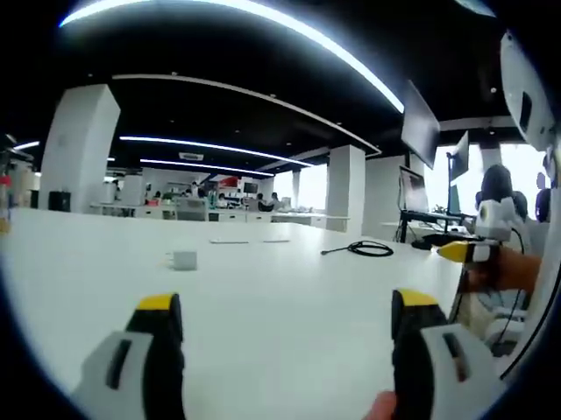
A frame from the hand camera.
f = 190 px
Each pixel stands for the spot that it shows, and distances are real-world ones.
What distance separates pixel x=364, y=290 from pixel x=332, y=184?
4.9 m

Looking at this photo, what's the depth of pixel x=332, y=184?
4.9 m

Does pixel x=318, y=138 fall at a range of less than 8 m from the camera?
yes

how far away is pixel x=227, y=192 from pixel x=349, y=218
4.1 m

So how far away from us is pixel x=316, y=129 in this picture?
4.0 m

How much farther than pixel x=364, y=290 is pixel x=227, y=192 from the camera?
5.9 m

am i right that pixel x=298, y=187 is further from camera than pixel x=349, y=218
yes

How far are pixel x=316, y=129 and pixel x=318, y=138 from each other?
0.5 m

